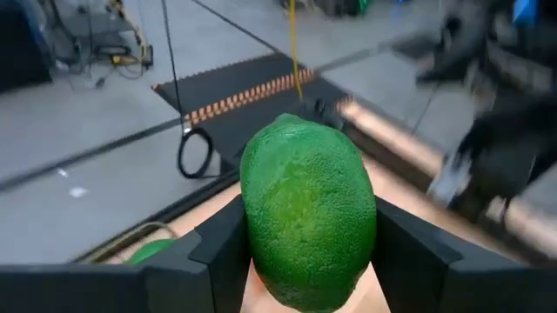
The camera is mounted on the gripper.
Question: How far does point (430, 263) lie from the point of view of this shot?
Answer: Depth: 0.06 metres.

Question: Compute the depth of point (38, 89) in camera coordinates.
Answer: 1.90 metres or so.

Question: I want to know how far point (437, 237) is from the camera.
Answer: Point (437, 237) sits about 0.07 metres away.

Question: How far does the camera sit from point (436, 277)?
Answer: Approximately 0.06 metres.

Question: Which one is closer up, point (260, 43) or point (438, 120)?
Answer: Point (438, 120), by the look of it.

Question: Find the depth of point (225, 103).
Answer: It's roughly 2.16 metres from the lens.

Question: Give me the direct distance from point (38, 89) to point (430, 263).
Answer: Approximately 2.55 metres.

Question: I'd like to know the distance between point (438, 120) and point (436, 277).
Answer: Best guess: 3.02 metres.

